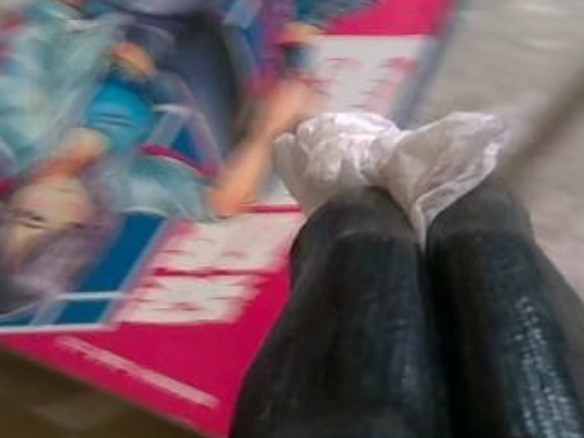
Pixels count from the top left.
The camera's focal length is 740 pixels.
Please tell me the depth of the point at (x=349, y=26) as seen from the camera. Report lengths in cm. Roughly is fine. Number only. 26
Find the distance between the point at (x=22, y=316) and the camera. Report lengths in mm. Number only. 221
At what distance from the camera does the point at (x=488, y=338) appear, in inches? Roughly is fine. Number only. 2
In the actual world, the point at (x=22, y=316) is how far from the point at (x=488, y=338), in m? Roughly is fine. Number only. 0.19
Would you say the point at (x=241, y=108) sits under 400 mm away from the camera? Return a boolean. true
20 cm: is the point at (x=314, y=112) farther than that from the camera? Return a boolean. true
